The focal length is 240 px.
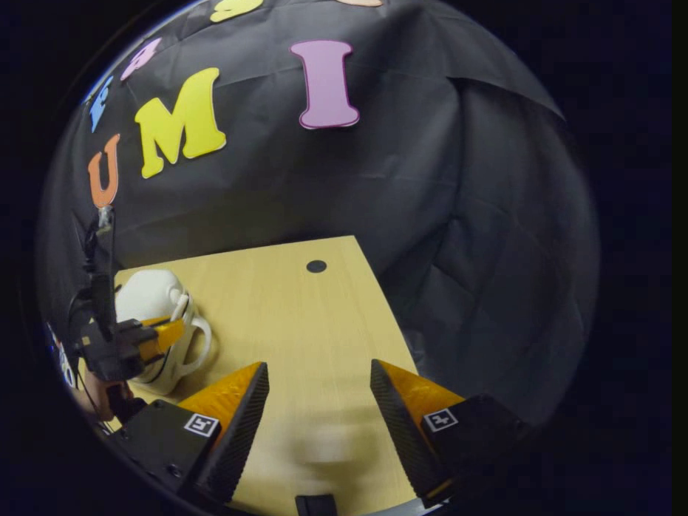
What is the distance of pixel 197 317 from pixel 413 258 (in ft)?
2.70

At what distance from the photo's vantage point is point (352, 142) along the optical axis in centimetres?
59.9

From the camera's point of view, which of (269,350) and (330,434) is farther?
(269,350)

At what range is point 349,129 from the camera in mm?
572

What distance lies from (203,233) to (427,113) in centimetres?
88.9

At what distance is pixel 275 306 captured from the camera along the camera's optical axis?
503mm

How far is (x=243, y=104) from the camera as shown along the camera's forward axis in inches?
17.94

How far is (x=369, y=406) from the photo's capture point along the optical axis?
0.973ft

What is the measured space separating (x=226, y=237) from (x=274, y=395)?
1.935ft

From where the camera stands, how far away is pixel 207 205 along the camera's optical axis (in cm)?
61.6

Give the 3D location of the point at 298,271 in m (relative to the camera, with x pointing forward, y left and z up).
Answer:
(0.612, 0.122, -0.042)

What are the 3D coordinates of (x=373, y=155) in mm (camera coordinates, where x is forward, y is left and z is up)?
(642, -97, 352)

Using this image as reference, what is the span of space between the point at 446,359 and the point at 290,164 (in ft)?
4.12

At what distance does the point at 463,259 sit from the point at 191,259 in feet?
3.49

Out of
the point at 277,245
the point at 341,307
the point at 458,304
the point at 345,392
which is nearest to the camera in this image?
the point at 345,392

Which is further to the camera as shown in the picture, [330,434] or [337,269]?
[337,269]

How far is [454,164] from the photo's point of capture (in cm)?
75.5

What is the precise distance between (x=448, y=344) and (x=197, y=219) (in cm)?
128.3

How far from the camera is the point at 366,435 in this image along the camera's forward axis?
24.8cm

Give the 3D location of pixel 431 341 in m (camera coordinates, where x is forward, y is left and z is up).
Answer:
(1.146, -0.497, -0.518)

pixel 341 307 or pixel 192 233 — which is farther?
pixel 192 233

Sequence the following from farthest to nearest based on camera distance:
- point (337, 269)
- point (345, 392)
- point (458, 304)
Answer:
point (458, 304), point (337, 269), point (345, 392)

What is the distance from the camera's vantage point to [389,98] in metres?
0.54
